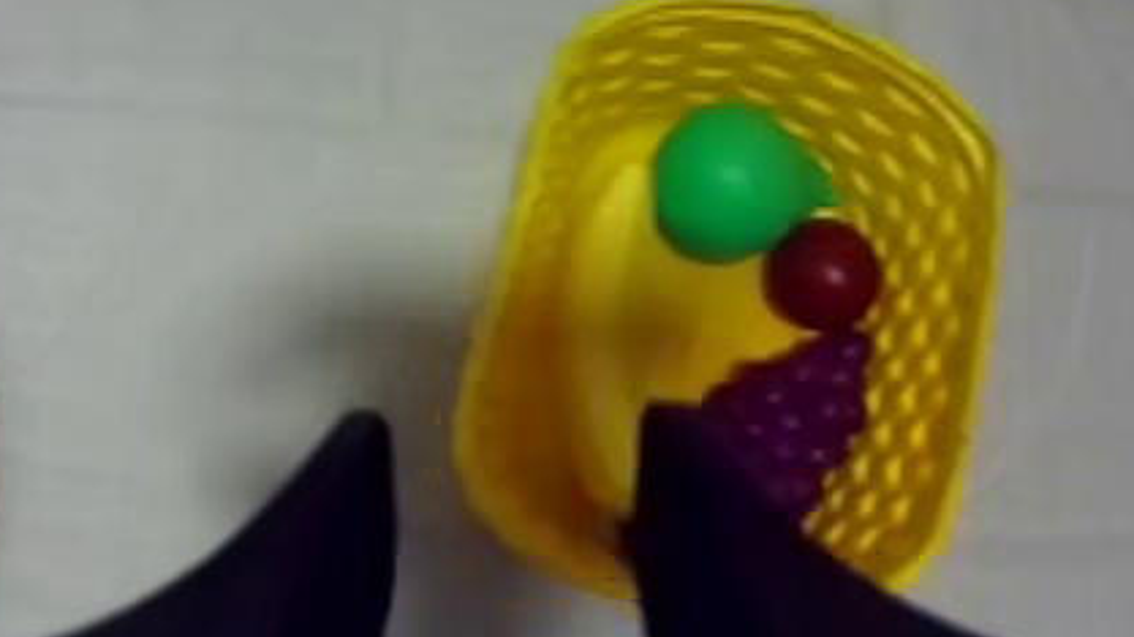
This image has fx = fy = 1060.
What's the actual width across the small red fruit located at (822,270)? Measure in millimeters.
=> Roughly 47 mm.
Planning a pinch grasp on the pear located at (730,181): how wide is it? Measure in millimeters.
=> Roughly 67 mm.
So how far away from us is the small red fruit located at (822,270) in this picture? Measure in millimeters.
=> Roughly 413 mm.
Estimate the true distance between the small red fruit located at (822,270) and the pear located at (730,181). Measure in millimeters.
=> Roughly 53 mm.
distance camera the grapes located at (789,423)
Measure in millimeters.
=> Roughly 404 mm.
